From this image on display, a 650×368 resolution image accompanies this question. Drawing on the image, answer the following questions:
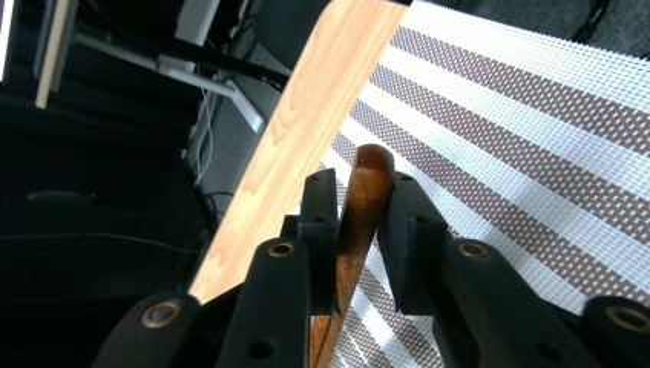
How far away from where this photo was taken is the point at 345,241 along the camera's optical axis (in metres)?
0.096

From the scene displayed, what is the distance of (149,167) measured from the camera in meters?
1.734

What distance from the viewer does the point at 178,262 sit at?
144.0 cm

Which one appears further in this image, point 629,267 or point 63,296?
point 63,296

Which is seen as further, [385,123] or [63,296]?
[63,296]

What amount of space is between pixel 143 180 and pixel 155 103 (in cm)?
46.0

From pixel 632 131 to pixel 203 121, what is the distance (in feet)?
6.611

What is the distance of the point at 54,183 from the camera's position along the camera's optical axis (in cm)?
129.0

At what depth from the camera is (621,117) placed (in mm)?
107

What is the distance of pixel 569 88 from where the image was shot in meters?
0.119

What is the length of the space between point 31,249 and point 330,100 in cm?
127.6

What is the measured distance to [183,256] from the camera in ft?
4.775

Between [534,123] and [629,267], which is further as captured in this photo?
[534,123]

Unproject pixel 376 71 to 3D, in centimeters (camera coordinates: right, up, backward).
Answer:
(3.0, 6.4, -19.0)

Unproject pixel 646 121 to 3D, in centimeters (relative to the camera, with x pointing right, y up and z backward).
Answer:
(10.0, 1.9, -10.3)

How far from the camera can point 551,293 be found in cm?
11.4

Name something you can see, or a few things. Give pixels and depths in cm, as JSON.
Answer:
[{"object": "glossy reddish-brown wooden handle", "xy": [361, 207], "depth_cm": 8.9}]

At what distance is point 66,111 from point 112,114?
0.189 metres
